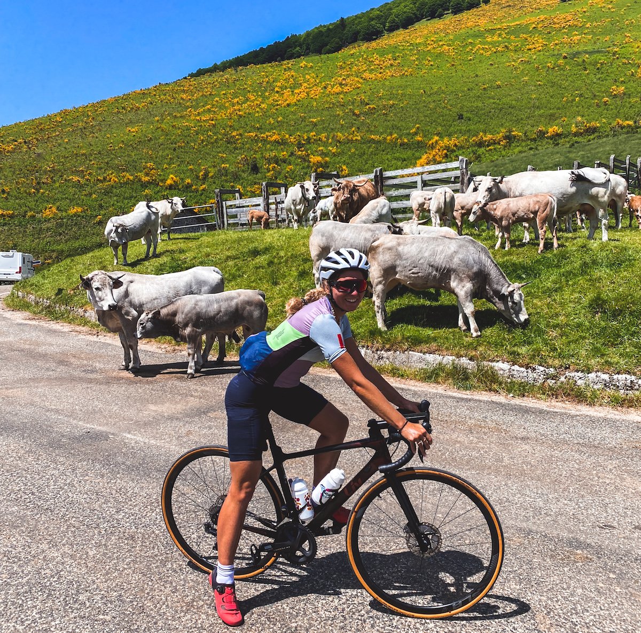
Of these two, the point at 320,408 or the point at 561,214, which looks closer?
the point at 320,408

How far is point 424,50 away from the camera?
72875mm

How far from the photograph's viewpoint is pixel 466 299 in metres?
10.4

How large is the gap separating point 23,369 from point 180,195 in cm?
3300

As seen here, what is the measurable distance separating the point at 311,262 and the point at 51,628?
508 inches

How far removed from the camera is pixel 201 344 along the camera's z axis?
435 inches

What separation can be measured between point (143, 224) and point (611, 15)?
7668 centimetres

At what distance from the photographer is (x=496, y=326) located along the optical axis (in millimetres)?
10422

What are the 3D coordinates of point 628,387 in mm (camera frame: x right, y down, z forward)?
(4615, 1061, 8086)

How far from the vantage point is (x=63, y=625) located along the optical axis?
339 centimetres

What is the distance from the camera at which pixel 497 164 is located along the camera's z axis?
37594 millimetres

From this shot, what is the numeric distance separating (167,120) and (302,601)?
61338 mm

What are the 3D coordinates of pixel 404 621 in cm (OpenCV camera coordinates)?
(53, 193, 342)

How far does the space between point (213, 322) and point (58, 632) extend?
7.33 m

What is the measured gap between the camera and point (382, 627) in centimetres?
334

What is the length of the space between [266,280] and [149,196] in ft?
96.4

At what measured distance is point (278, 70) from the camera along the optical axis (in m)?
74.0

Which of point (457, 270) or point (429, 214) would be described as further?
point (429, 214)

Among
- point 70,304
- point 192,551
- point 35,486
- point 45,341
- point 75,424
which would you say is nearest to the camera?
point 192,551

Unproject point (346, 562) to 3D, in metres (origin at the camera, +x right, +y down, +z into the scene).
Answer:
(0.20, 1.88, 4.11)

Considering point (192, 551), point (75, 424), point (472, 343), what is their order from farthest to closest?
point (472, 343)
point (75, 424)
point (192, 551)

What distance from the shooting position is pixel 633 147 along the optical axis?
113ft

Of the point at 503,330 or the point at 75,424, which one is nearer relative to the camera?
the point at 75,424
